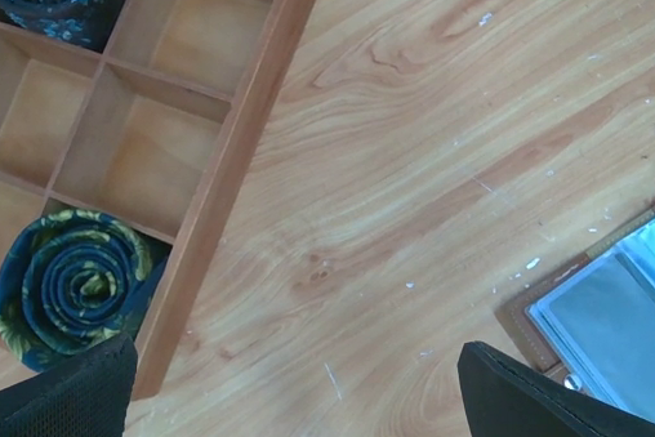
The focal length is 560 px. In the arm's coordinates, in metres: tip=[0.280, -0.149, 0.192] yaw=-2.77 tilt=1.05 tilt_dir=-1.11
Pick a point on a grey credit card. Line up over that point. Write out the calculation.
Grey credit card: pixel (637, 349)
Spot straight below the gripper: (348, 358)
Offset right in the image ≈ 0.152 m
Offset up in the image ≈ 0.006 m
Image right, in the arm's axes = (cos(yaw), sin(yaw)) = (cos(-2.77), sin(-2.77)) = (-0.932, -0.363)
Image up, in the arm's axes = (-sin(yaw), cos(yaw)) = (0.363, -0.932)
Move = offset right × image right + offset up × image up = 0.152 × (-0.932, -0.363) + 0.006 × (0.363, -0.932) = (-0.139, -0.061) m
Goal = tip + move = (0.280, -0.149) + (-0.139, -0.061) = (0.141, -0.210) m
Distance to move = √((-0.139)² + (-0.061)²) = 0.152 m
Lined up already (within 0.02 m)? 0.152 ≥ 0.02, so no
